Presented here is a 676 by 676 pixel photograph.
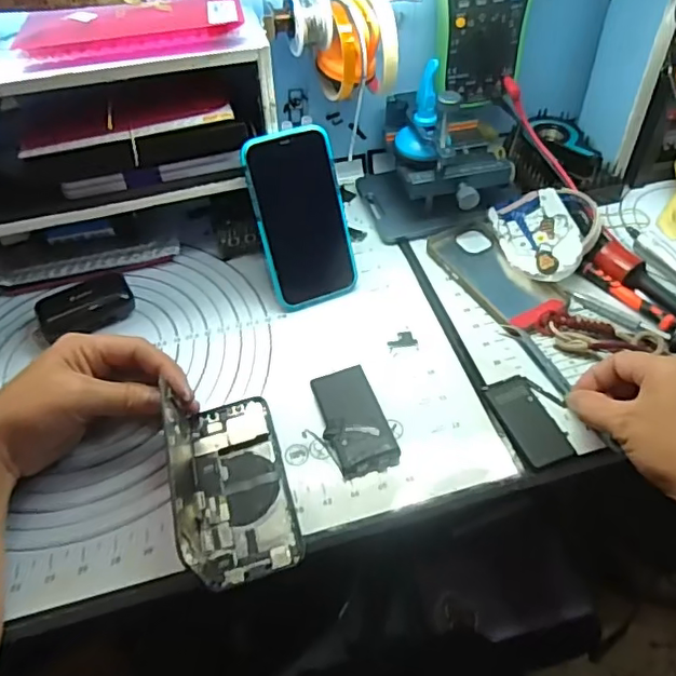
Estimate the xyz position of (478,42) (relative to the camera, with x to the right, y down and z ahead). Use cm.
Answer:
(13.2, -27.5, 53.8)

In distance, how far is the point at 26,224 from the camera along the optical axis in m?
0.50

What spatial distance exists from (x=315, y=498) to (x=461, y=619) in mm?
492

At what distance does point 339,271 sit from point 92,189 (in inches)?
8.62

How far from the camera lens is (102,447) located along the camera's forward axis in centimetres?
46.8

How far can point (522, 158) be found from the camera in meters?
0.63

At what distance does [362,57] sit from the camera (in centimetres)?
48.7

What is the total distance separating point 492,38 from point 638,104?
0.16 meters

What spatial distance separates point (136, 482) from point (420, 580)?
0.53 metres

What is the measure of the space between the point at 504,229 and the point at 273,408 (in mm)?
283

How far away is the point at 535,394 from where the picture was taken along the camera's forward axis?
1.564 feet

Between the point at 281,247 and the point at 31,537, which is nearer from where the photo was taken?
the point at 31,537

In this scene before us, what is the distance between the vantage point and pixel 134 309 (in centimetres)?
54.4

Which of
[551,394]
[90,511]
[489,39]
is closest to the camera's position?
[90,511]

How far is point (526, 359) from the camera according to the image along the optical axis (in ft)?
1.64

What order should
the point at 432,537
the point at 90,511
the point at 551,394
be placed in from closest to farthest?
the point at 90,511
the point at 551,394
the point at 432,537

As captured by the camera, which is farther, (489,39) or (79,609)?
(489,39)

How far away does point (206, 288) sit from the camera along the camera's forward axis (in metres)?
0.56

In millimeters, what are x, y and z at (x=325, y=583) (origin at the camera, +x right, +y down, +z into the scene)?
(-14, 303, 813)

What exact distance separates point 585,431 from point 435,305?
6.22 inches

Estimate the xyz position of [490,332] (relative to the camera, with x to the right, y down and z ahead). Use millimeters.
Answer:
(131, -7, 521)

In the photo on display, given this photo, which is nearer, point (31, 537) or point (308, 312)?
point (31, 537)

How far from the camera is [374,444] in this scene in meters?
0.45
